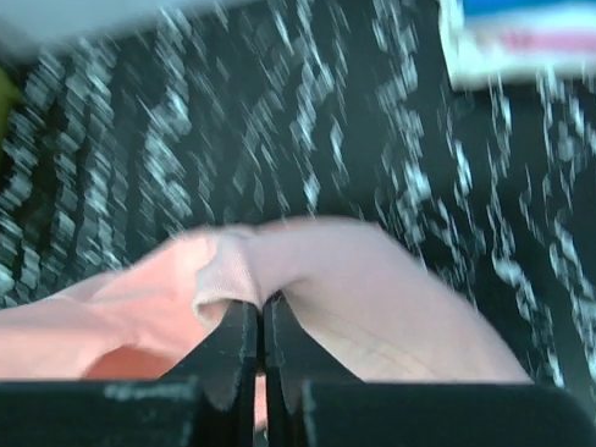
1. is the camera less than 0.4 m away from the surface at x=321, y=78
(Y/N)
N
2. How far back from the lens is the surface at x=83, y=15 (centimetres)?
Roughly 75.5 cm.
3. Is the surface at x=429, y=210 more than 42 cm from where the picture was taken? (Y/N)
Y
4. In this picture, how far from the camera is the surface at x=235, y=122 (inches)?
26.1 in or so.
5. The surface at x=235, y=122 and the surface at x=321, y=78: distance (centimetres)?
I'd say 13.1 cm.
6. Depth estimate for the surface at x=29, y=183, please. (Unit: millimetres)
Estimated at 727 mm.
